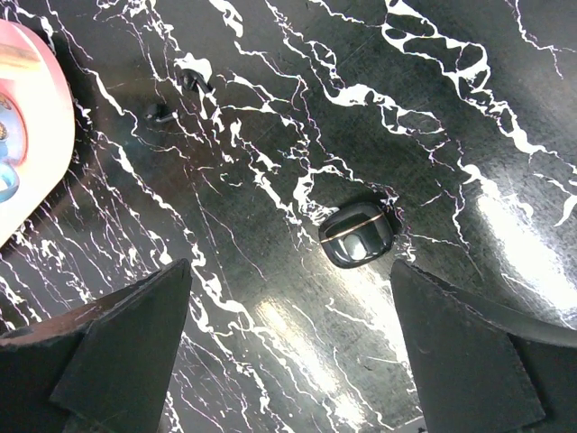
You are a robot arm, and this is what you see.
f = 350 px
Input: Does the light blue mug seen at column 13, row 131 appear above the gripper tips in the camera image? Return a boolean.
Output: True.
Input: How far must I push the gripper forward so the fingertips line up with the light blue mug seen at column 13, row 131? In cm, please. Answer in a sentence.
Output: The remaining forward travel before the fingers are even with the light blue mug seen at column 13, row 131 is 21.4 cm.
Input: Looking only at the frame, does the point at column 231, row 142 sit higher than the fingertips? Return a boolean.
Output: True.
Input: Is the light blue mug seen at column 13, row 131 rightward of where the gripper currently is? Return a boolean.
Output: false
